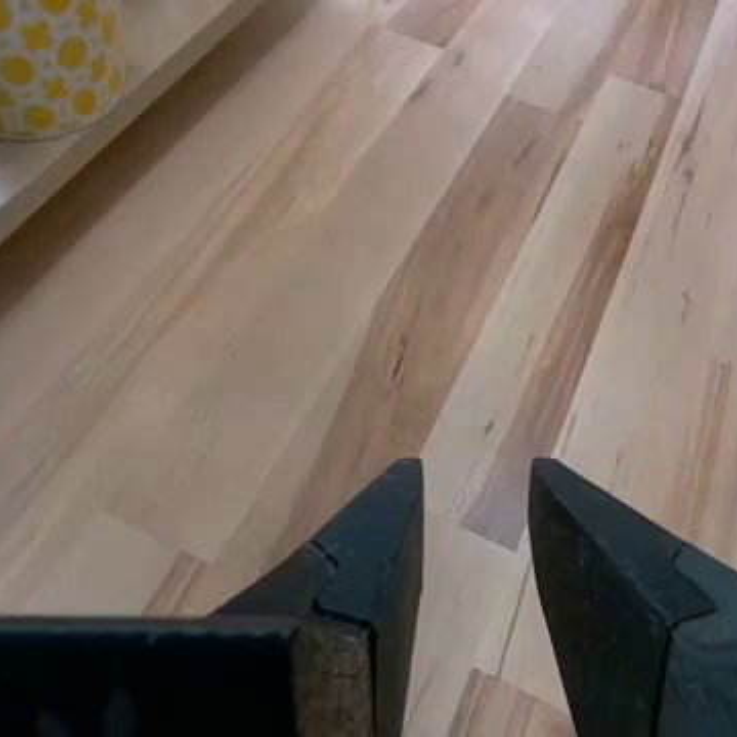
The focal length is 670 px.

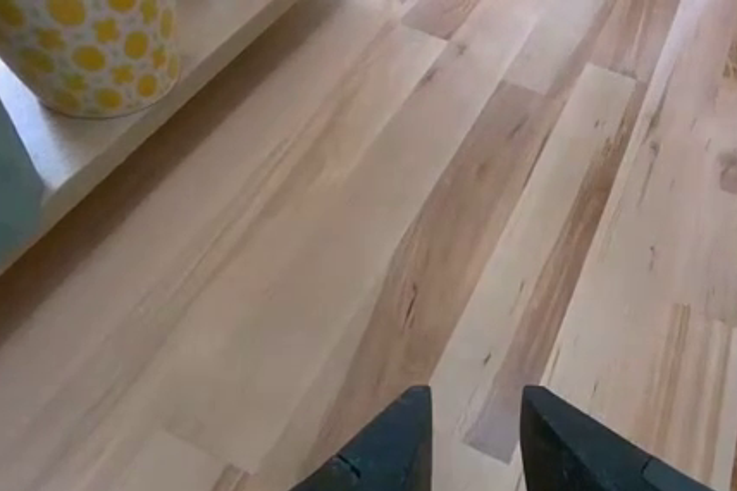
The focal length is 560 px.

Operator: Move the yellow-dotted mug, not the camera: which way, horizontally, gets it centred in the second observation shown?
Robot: right
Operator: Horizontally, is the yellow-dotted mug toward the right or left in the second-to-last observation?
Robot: left
